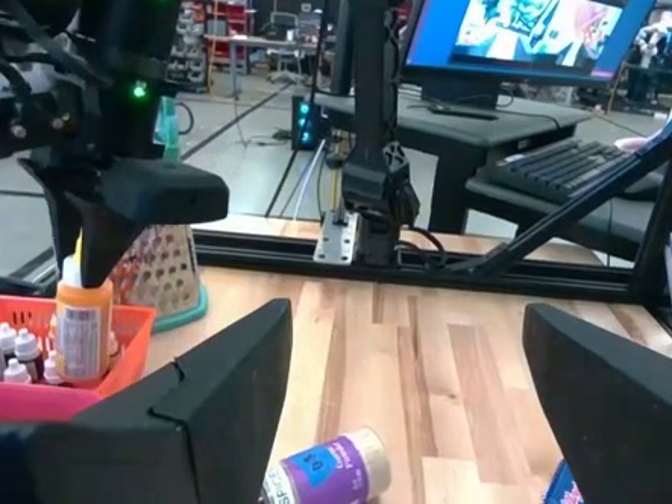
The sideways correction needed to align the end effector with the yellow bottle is 0.21m left.
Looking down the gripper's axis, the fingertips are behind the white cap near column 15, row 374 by 0.22m.
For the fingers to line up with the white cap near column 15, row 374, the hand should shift 0.28m left.
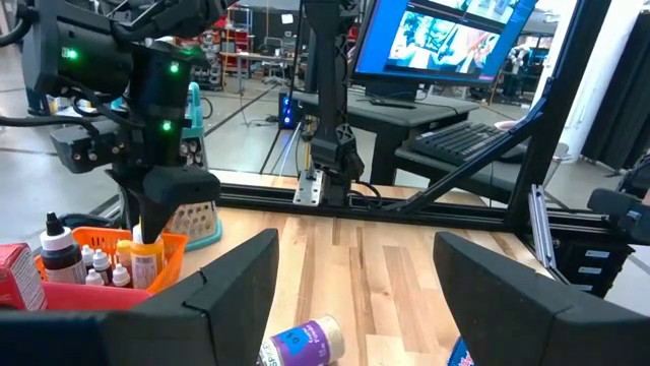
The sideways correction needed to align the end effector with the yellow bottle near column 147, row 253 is 0.22m left.
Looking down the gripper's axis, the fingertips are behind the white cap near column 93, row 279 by 0.22m.
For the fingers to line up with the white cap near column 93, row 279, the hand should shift 0.28m left.
